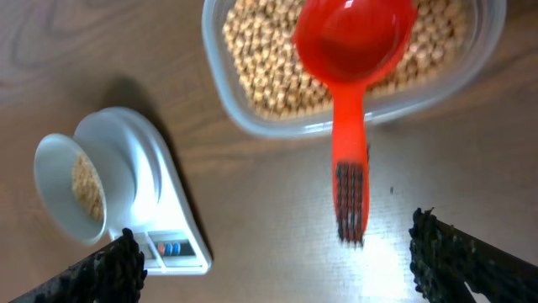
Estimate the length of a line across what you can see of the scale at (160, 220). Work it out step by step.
Real size ≈ 22.4 cm
Edge pixels: (106, 109), (171, 275)
Size in the image = √((171 - 106)² + (275 - 109)²) = 178 px
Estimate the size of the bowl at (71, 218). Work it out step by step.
Real size ≈ 11.6 cm
Edge pixels: (40, 143), (116, 217)
Size in the image = √((116 - 40)² + (217 - 143)²) = 106 px
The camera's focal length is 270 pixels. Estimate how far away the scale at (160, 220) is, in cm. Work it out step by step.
Distance from the camera = focal length × real size / size in the image = 270 × 22.4 / 178 = 34.0 cm
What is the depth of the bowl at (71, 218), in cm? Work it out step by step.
Distance from the camera = focal length × real size / size in the image = 270 × 11.6 / 106 = 29.5 cm
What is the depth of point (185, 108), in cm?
30.1
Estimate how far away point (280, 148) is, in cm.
26.3
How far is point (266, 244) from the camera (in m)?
0.297
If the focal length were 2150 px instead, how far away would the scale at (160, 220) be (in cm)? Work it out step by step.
Distance from the camera = focal length × real size / size in the image = 2150 × 22.4 / 178 = 270.6 cm
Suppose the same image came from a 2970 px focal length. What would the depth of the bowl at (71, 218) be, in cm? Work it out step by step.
Distance from the camera = focal length × real size / size in the image = 2970 × 11.6 / 106 = 325.0 cm
